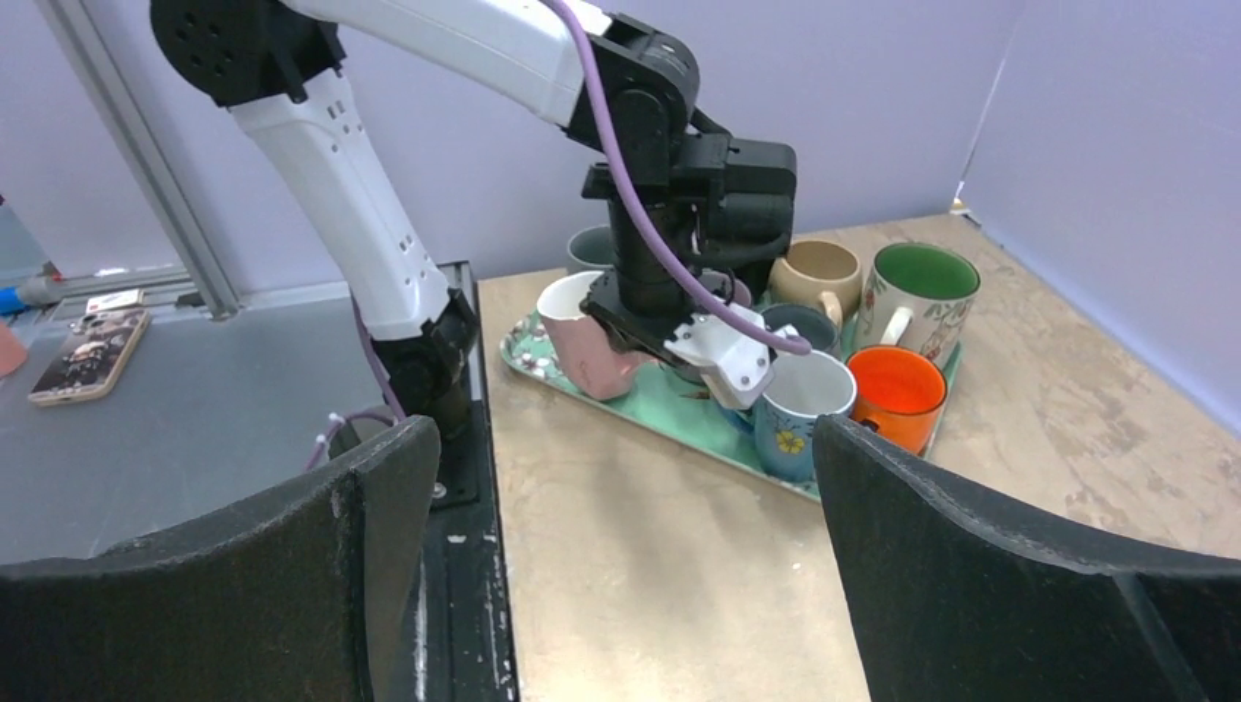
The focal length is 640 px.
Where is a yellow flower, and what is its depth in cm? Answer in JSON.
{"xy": [790, 442], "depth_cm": 51.8}
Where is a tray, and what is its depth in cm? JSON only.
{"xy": [665, 405], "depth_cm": 64.8}
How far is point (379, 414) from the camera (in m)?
0.64
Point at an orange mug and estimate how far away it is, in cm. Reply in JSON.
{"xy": [902, 386], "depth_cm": 57.4}
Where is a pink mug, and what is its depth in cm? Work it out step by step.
Pixel: (600, 369)
Edges: (558, 281), (624, 393)
Apparent size = √((624 − 558)² + (393 − 281)²) = 130 px
Actual size ≈ 12.7 cm
Depth = focal length × actual size ÷ apparent size = 640 × 12.7 ÷ 130 = 62.5 cm
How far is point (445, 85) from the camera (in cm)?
69.6
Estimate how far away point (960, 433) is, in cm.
62.0
